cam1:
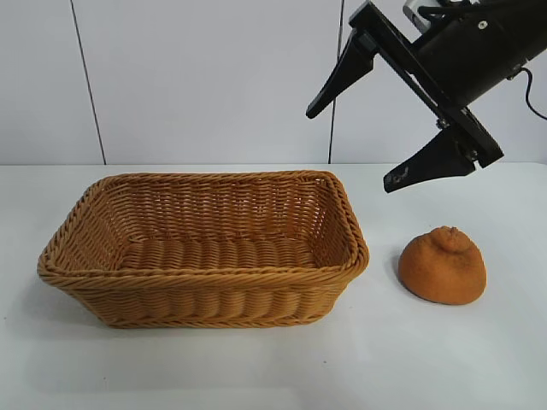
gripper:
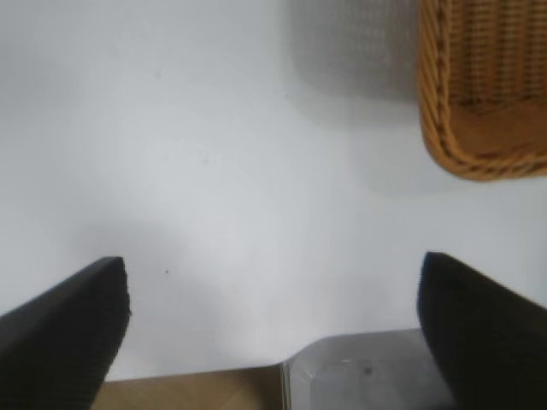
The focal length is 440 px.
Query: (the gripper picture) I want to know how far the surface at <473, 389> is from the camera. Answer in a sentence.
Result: The surface at <473, 389> is at a depth of 9.8cm.
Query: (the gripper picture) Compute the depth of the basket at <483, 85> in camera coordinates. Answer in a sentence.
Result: The estimated depth of the basket at <483, 85> from the camera is 31.3cm.
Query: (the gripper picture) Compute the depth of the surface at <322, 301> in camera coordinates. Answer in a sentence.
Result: Looking through the camera, the surface at <322, 301> is about 35.4cm away.
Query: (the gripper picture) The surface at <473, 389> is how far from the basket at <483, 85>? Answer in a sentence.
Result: The actual distance between the basket at <483, 85> and the surface at <473, 389> is close to 26.5cm.
